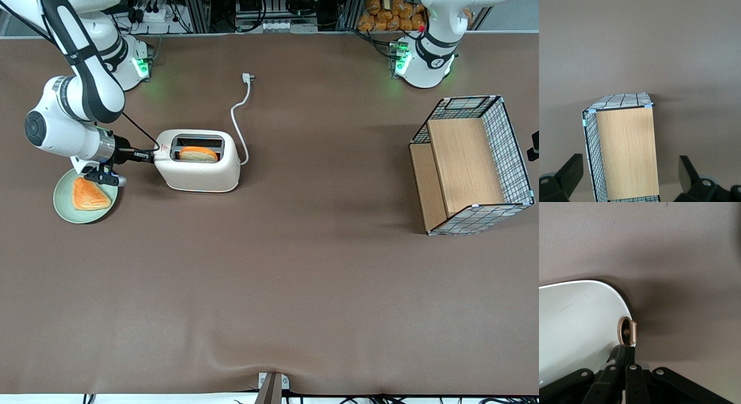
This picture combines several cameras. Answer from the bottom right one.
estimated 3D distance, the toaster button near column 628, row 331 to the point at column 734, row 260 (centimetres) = 14
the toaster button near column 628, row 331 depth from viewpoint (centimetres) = 20
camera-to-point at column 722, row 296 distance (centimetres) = 19
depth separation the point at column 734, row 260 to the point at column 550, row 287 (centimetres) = 5
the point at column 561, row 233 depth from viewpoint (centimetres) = 21
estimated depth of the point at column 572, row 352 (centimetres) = 13
